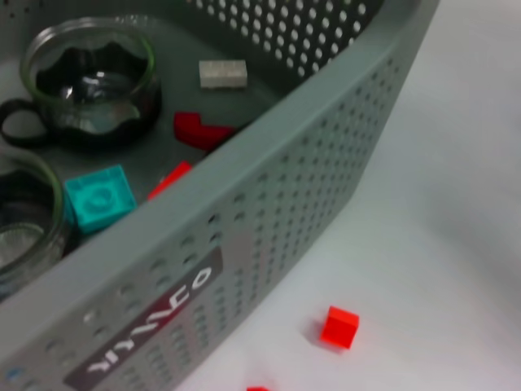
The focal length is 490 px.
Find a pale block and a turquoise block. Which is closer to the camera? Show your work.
Pale block: pixel (224, 73), depth ~ 33.6 cm
Turquoise block: pixel (100, 198), depth ~ 27.5 cm
Depths: 27.5 < 33.6
Closer to the camera: turquoise block
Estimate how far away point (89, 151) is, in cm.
30.7
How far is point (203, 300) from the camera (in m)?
0.174
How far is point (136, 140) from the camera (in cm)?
31.4
